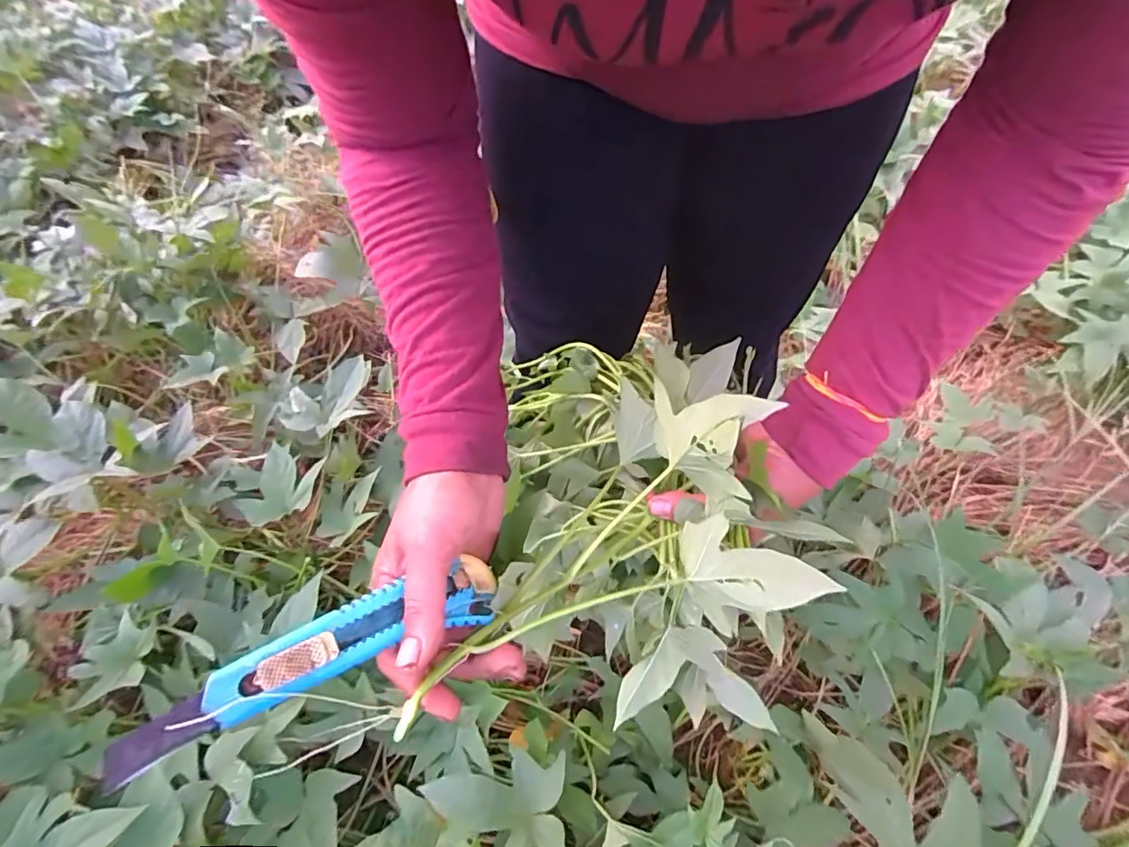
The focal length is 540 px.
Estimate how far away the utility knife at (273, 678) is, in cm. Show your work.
Edge pixels: (100, 765), (492, 590)
Actual size across the line of sight ≈ 21.6 cm
Size in pixels = √((492 − 100)² + (765 − 590)²) = 429 px
Distance from the camera = focal length × actual size / size in pixels = 540 × 21.6 / 429 = 27.2 cm
